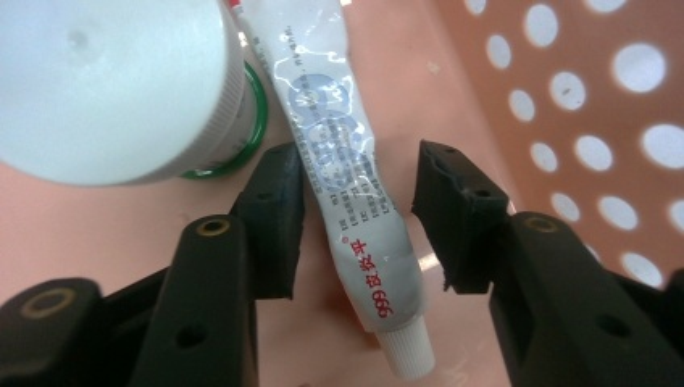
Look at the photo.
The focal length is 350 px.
Please identify which of the grey-white tube at 355,234 and the white lid at 113,79 is nearest the camera.
white lid
Camera-to-basket floor at 420,79 range in m?
0.108
Please determine how far apart the basket floor at 420,79 and the grey-white tube at 355,234 are. Report lengths in m.
0.053
How far apart, point to point, are the spot at pixel 434,212 and the white lid at 113,79 in m?
0.066
What is the direct line distance between the spot at pixel 304,289 and the spot at pixel 197,212 in m?
0.040
